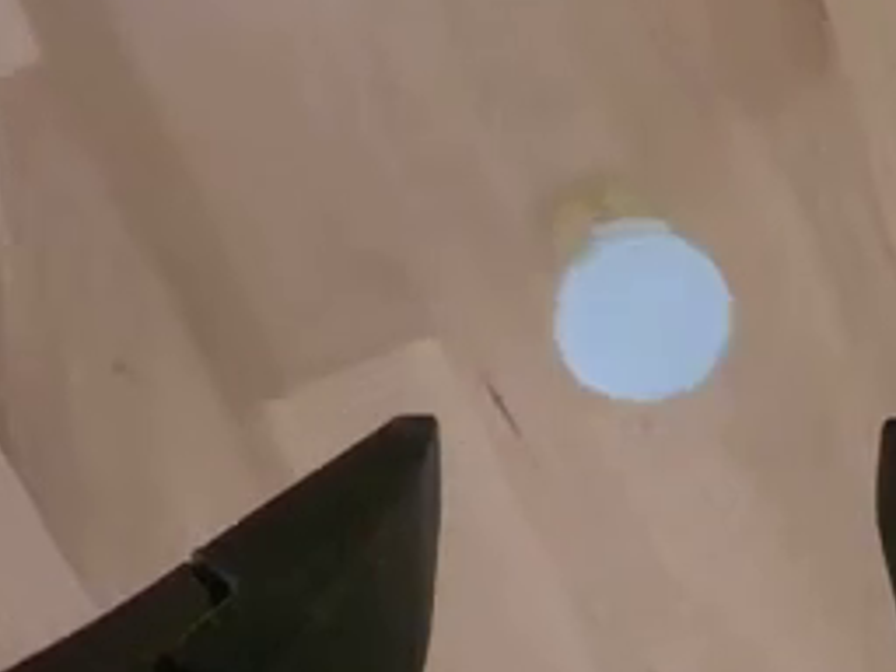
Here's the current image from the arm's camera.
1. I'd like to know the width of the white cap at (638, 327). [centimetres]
roughly 2.5 cm
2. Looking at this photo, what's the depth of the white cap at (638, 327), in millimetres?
167 mm from the camera.
